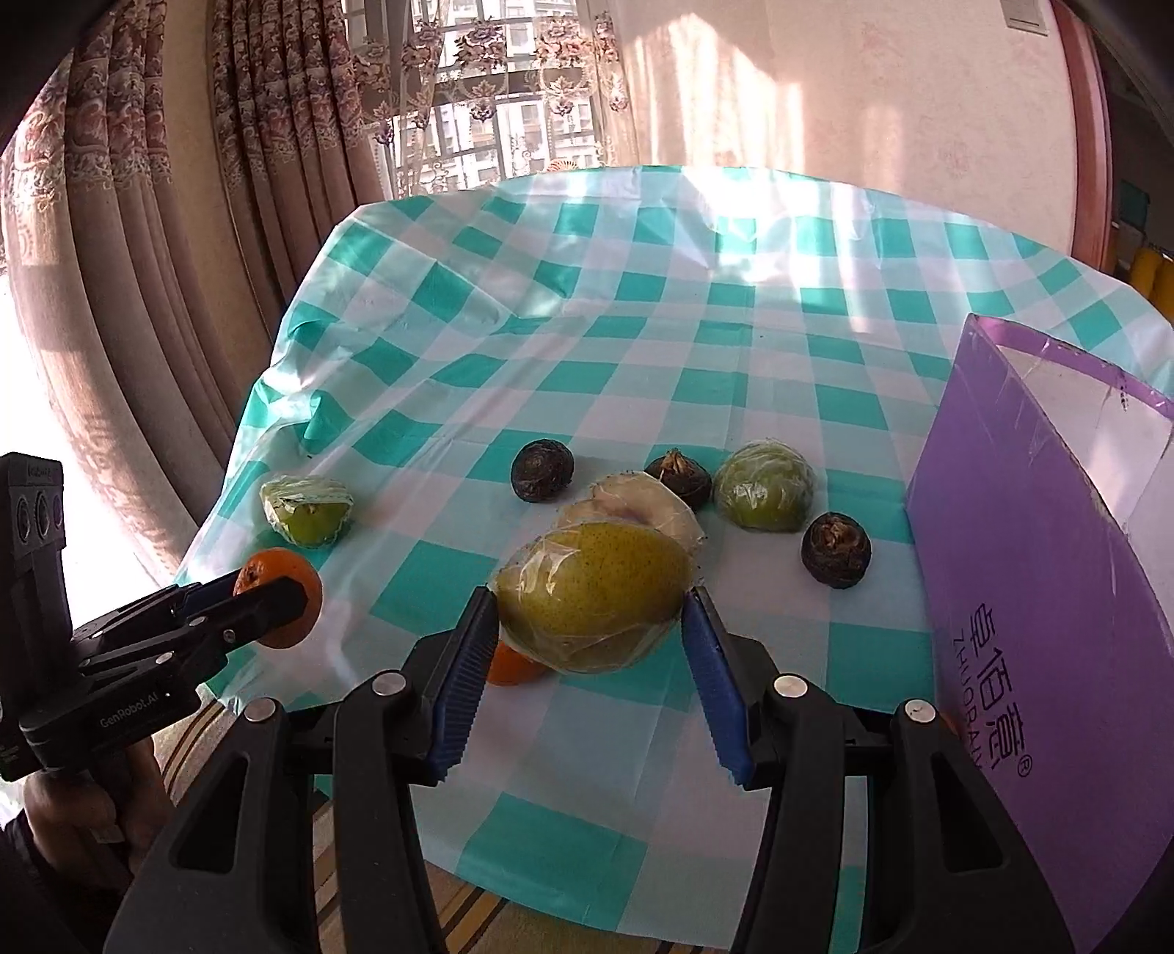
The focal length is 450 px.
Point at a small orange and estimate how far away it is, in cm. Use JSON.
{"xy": [271, 564], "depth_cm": 15.3}
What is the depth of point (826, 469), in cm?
25.6
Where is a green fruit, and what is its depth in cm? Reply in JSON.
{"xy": [764, 488], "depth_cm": 21.3}
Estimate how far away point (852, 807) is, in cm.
11.4
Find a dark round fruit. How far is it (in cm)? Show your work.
Pixel: (544, 465)
Endpoints: (513, 488), (570, 450)
Apparent span = sqrt((570 - 513)**2 + (488 - 450)**2) = 69 px
Actual span ~ 3.9 cm
Depth = focal length * actual span / apparent span = 450 * 3.9 / 69 = 25.4 cm
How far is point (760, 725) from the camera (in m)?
0.070
